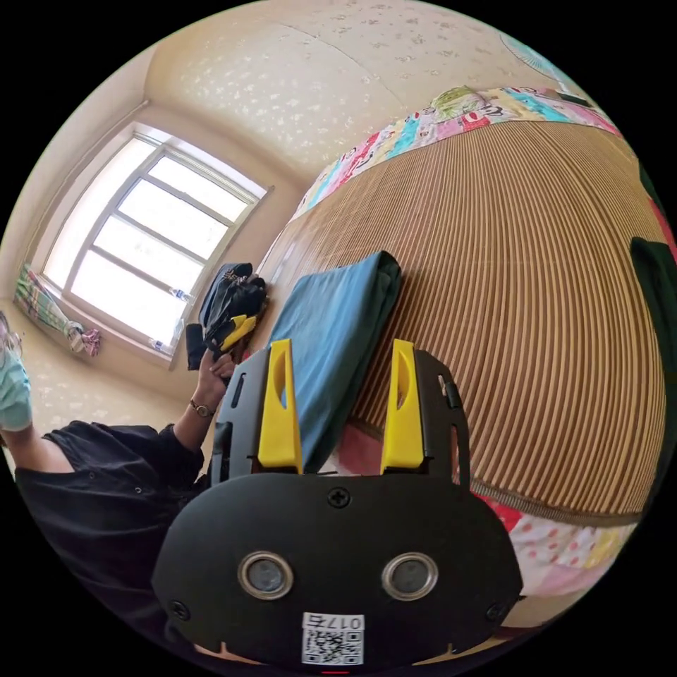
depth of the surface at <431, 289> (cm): 24.0
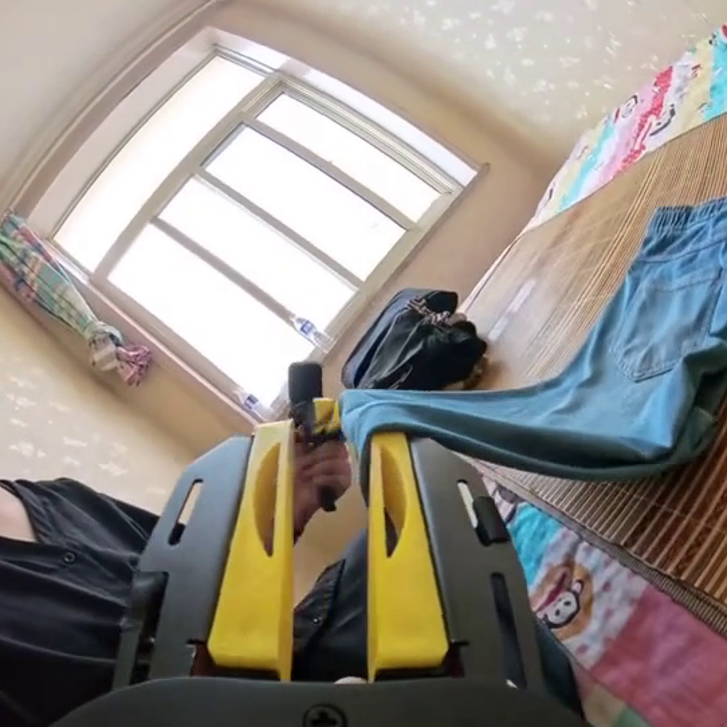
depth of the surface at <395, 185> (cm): 210.7
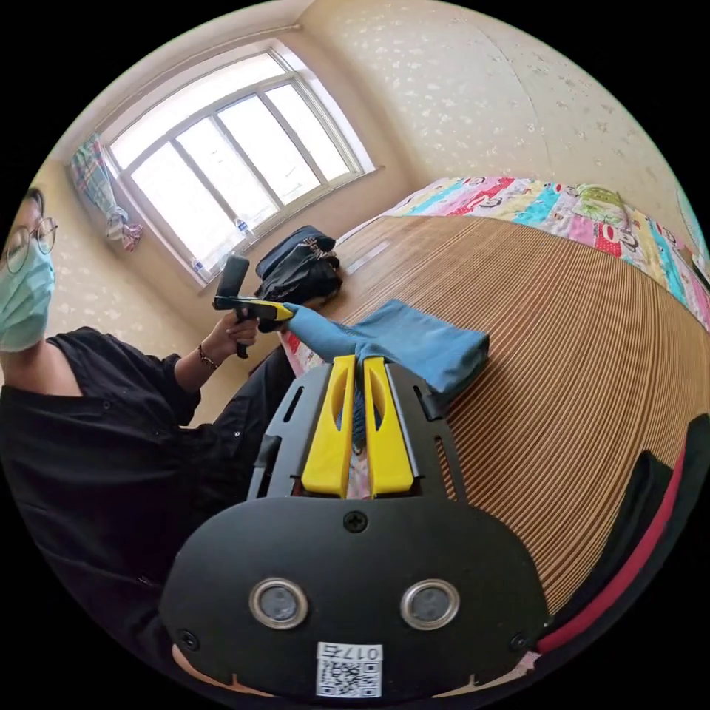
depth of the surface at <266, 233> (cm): 136.0
